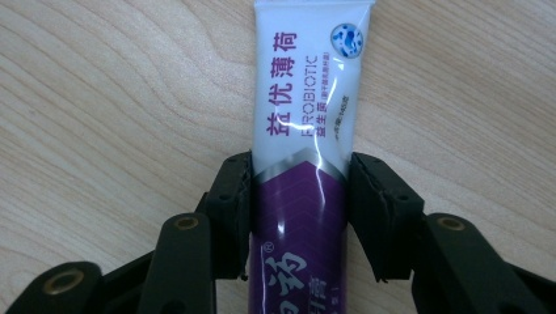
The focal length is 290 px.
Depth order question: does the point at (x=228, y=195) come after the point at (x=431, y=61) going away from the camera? no
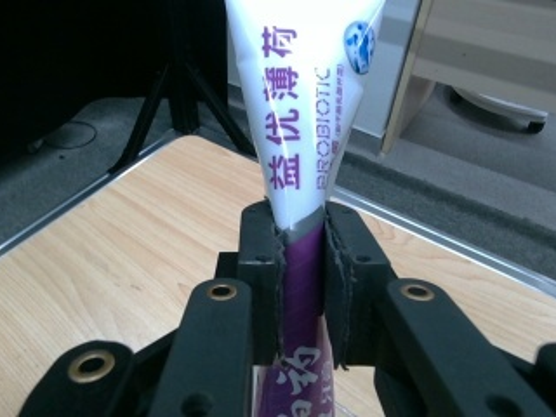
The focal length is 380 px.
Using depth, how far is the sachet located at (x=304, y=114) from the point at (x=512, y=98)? 128.2 cm
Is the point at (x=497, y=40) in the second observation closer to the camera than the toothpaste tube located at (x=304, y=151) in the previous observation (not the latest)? no
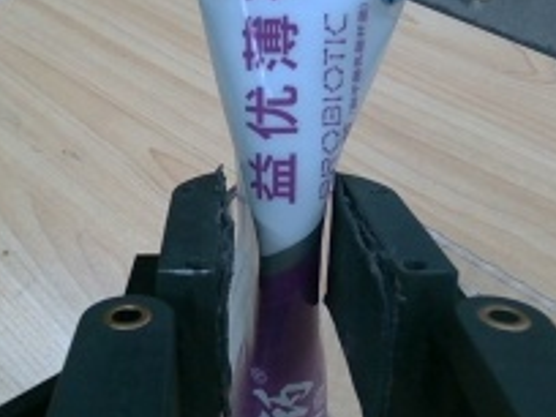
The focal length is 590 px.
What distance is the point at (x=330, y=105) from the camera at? 8.0 cm
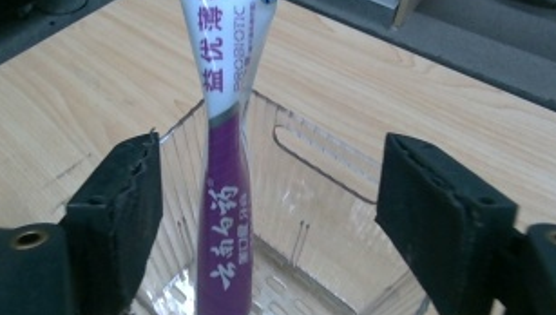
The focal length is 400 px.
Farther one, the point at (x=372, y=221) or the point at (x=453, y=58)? the point at (x=453, y=58)
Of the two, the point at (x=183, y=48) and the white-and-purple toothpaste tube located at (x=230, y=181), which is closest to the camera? the white-and-purple toothpaste tube located at (x=230, y=181)
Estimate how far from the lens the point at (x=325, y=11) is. 136.6 cm
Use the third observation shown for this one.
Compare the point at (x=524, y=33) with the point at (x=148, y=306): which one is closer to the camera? the point at (x=148, y=306)
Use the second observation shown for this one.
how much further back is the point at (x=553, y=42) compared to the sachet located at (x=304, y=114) 92.5 cm
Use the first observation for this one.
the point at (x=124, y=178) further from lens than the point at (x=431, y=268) yes
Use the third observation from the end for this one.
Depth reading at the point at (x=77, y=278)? 33.8 cm
